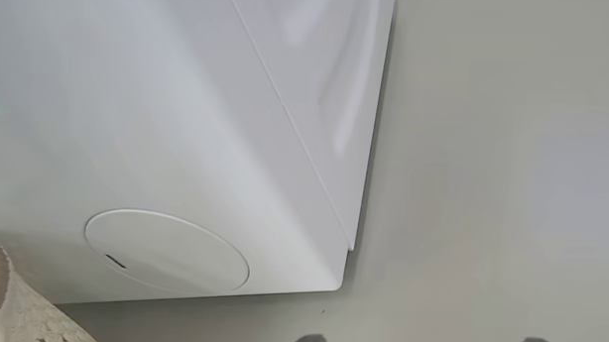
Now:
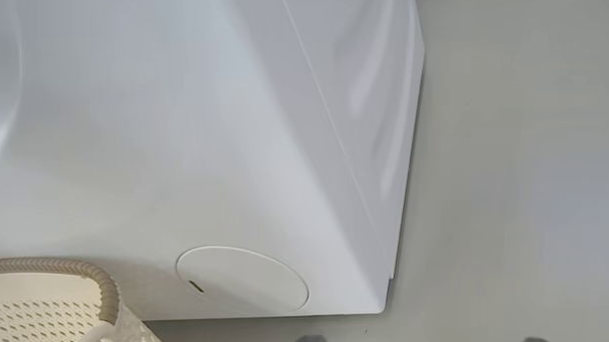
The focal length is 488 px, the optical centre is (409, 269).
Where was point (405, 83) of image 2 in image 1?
[369, 27]
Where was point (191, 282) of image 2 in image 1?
[109, 255]
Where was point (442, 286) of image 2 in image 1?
[411, 259]
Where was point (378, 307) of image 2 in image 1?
[334, 284]
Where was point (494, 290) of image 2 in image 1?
[470, 263]
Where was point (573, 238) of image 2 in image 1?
[562, 201]
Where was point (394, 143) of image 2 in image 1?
[354, 93]
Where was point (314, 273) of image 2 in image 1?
[253, 243]
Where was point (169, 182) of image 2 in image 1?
[51, 128]
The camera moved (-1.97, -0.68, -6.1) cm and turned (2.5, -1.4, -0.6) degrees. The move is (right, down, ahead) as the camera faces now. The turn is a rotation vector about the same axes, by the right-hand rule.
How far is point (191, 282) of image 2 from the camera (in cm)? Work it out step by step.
Same point in image 1: (109, 255)
Lens distortion: small
With the camera's turn undone = (109, 255) rotated by (-2.5, 1.4, 0.6) degrees = (125, 273)
Disparity in x = 125 − 191 = -66 px
Pixels from centre = 125 − 409 = -284 px
Depth = (focal length × move right − pixels from centre × move ahead) / disparity = (488 × (-1.97) − (-284) × (-6.1)) / (-66) = (-961.36 − 1732.4) / (-66) = -2693.76 / (-66) = 40.8 cm
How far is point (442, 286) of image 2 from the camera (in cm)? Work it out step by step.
Same point in image 1: (411, 259)
Lens distortion: small
With the camera's turn undone = (411, 259) rotated by (-2.5, 1.4, 0.6) degrees = (423, 280)
Disparity in x = 423 − 442 = -19 px
Pixels from centre = 423 − 409 = 14 px
Depth = (focal length × move right − pixels from centre × move ahead) / disparity = (488 × (-1.97) − 14 × (-6.1)) / (-19) = (-961.36 − (-85.4)) / (-19) = -875.96 / (-19) = 46.1 cm
